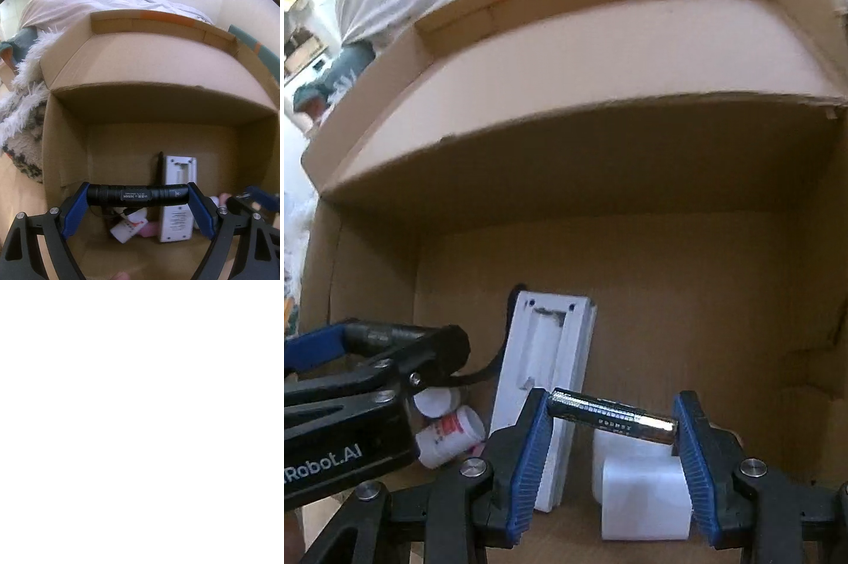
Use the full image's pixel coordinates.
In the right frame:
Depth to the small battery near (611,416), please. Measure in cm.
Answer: 11.4 cm
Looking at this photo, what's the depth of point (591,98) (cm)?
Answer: 11.8 cm
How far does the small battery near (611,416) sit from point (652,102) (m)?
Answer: 0.107 m
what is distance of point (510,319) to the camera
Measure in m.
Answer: 0.228 m
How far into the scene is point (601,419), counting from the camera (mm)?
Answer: 114 mm
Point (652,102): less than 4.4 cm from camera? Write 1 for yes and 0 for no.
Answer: 0
